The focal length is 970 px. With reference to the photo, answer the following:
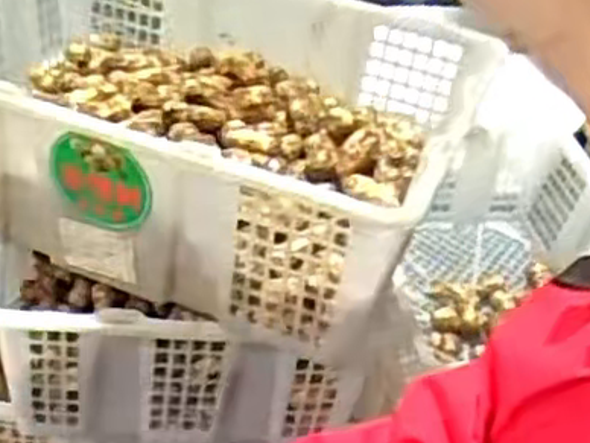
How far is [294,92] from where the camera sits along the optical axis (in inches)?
34.63

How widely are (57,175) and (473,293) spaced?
0.686m

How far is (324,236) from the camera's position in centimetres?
67.6

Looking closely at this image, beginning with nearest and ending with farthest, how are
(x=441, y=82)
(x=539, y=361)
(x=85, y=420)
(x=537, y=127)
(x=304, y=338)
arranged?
(x=539, y=361)
(x=304, y=338)
(x=85, y=420)
(x=441, y=82)
(x=537, y=127)

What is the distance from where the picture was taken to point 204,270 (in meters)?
0.741

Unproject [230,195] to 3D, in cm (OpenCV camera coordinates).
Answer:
(-4.5, -1.8, 67.0)

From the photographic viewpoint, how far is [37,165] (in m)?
0.737

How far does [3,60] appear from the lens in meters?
0.900

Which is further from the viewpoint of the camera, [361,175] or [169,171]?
[361,175]

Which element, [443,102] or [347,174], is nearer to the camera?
[347,174]

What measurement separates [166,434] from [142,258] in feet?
0.636

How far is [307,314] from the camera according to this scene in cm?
71.4

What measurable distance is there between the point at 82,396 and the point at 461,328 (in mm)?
564

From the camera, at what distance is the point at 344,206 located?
0.626 m

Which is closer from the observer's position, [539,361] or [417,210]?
[539,361]

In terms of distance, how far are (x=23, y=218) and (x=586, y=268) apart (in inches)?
20.79

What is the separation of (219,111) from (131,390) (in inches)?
10.04

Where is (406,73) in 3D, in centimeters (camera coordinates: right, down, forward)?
(10.2, -13.6, 91.3)

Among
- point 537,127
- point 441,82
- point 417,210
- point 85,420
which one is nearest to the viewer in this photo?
point 417,210

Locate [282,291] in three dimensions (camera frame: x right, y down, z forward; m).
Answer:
(-0.010, 0.051, 0.711)

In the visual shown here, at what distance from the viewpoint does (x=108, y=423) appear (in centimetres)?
83.6

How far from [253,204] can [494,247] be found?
798 mm

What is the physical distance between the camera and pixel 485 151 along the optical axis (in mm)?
1355
